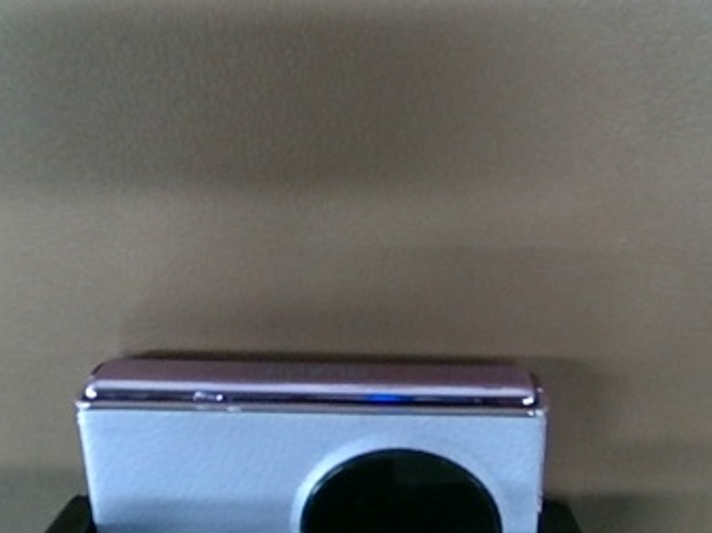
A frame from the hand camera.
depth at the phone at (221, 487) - 13.1 cm.
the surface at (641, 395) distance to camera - 13.5 cm.
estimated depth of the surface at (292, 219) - 12.9 cm.
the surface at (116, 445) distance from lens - 13.0 cm.
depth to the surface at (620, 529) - 14.5 cm.
